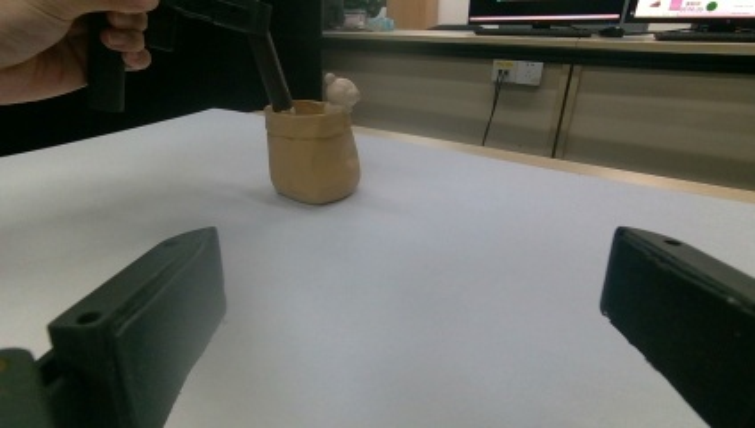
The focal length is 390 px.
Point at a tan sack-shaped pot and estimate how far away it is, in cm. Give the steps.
Pixel: (312, 156)
Edge pixels: (270, 155), (355, 148)
Size in pixels = sqrt((355 - 270)^2 + (155 - 148)^2) = 85 px
True size: about 7.6 cm
Distance = focal length * true size / size in pixels = 390 * 7.6 / 85 = 34.9 cm
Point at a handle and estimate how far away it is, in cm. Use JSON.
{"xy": [105, 68], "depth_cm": 28.8}
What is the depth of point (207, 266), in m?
0.080
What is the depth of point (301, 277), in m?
0.252
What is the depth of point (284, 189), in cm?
35.0
